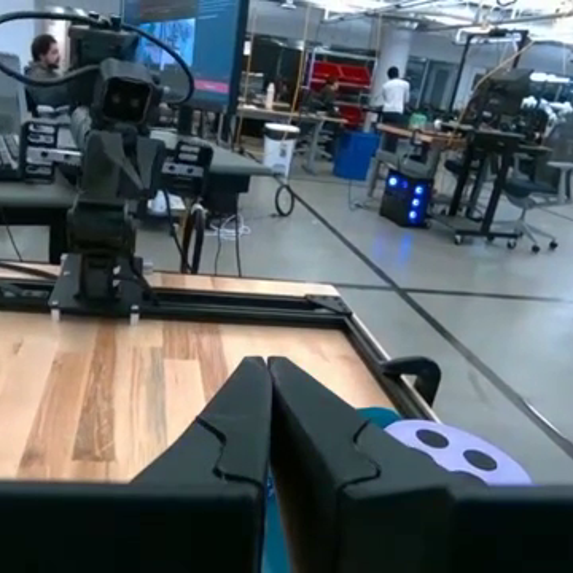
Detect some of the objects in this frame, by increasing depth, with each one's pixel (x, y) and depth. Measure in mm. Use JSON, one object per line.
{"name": "large monitor", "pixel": [207, 34], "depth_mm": 992}
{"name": "large monitor", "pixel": [498, 99], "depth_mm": 4121}
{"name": "black computer tower", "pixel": [405, 202], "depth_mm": 4683}
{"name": "white bucket", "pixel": [280, 140], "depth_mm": 5377}
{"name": "blue bin", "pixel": [355, 150], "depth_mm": 5614}

